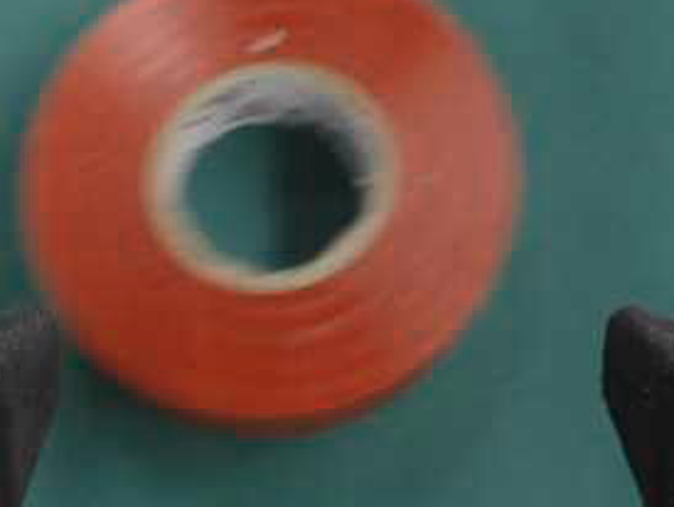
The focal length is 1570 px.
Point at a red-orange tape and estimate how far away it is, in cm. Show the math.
Location: (448, 190)
Edge pixels: (23, 188), (520, 188)
Size in the image = 520 − 23 = 497 px
Physical size ≈ 7.5 cm
Distance = focal length × physical size ÷ size in the image = 1570 × 7.5 ÷ 497 = 23.7 cm
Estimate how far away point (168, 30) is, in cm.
24.3
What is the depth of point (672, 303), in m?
0.254
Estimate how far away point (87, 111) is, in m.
0.239
